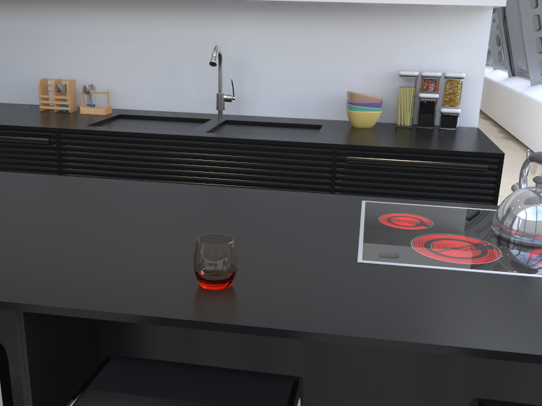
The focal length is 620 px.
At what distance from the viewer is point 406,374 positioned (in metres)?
1.49

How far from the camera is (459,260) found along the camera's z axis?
152cm

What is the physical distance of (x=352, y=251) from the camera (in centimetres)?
157

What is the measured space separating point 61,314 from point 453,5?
2.80 m

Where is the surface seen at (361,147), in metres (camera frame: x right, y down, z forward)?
(0.44, -0.27, 3.00)

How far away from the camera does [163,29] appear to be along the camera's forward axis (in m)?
3.82

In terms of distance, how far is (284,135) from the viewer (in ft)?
10.9

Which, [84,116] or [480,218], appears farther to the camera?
[84,116]

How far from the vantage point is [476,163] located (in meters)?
2.94

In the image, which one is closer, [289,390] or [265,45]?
[289,390]

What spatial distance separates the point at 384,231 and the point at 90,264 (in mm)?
792

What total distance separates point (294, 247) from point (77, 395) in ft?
2.17

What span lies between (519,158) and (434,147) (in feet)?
15.5

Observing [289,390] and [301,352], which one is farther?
[301,352]

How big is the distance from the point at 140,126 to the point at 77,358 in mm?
2155

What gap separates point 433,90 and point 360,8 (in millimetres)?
636

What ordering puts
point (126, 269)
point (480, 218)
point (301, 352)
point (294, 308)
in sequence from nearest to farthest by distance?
1. point (294, 308)
2. point (126, 269)
3. point (301, 352)
4. point (480, 218)

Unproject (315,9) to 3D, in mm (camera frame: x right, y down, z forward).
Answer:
(257, -1126, 3650)

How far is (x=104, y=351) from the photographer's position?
161 centimetres

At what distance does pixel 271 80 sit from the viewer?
3.80m

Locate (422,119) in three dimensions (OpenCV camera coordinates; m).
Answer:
(0.86, -0.47, 3.56)

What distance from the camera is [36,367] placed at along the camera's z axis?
1.30 metres

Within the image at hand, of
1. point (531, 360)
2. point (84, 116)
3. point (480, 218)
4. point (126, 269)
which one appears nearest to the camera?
point (531, 360)
